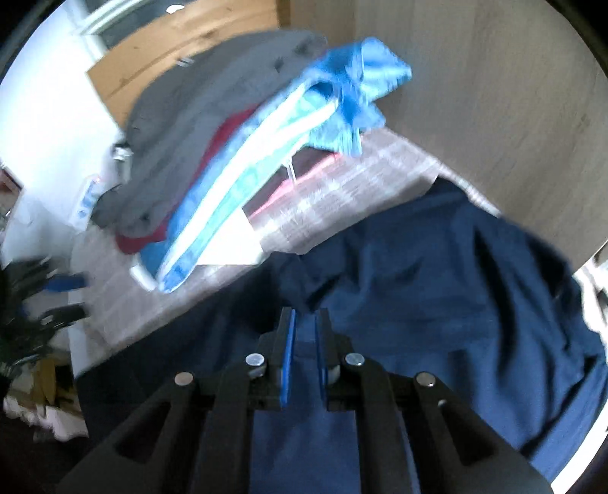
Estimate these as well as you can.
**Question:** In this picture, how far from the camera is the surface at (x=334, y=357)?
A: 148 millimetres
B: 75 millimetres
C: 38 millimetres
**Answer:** B: 75 millimetres

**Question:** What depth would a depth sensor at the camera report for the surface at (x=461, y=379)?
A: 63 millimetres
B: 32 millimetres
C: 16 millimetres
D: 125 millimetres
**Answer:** D: 125 millimetres

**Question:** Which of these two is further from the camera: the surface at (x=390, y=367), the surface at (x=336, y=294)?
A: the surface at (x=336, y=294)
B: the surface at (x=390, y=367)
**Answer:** A: the surface at (x=336, y=294)

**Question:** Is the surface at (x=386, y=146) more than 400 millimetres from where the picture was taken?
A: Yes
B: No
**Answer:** B: No

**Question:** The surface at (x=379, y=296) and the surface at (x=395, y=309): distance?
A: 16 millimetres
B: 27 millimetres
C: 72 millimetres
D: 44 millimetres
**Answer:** A: 16 millimetres

